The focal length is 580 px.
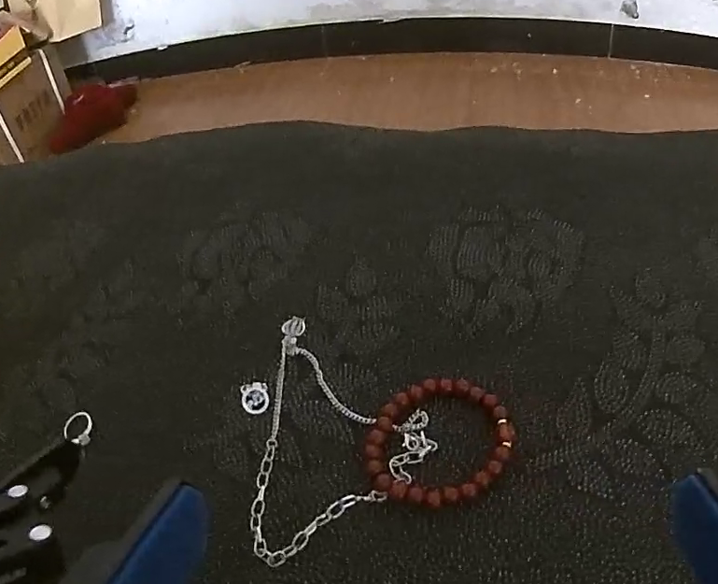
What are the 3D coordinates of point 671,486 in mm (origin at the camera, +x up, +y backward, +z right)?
(-86, -214, 136)

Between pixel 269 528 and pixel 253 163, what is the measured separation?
0.28m

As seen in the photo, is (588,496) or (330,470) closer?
(588,496)

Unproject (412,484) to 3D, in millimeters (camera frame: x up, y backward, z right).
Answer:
(-82, -236, 22)

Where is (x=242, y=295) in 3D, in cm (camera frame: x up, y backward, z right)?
(-0.2, -33.2, -6.9)

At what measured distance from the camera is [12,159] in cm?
133.7

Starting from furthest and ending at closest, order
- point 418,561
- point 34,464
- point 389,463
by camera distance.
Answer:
point 389,463, point 418,561, point 34,464

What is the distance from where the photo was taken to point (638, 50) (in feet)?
4.43

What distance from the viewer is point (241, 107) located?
4.701 ft

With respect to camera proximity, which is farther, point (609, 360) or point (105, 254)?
point (105, 254)

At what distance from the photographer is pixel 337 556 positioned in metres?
0.22

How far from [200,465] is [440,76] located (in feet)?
4.39

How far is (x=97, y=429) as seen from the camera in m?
0.28

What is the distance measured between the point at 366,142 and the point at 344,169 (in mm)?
36

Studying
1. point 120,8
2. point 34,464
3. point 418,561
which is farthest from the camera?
point 120,8

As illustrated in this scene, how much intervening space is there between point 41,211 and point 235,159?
0.603 ft

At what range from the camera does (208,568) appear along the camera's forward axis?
22.5cm

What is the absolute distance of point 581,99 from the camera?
126.3 cm

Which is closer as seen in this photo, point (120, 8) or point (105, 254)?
point (105, 254)

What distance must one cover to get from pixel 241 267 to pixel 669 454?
261 millimetres

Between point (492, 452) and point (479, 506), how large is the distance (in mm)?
26

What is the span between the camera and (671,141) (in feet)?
1.26

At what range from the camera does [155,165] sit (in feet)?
1.48
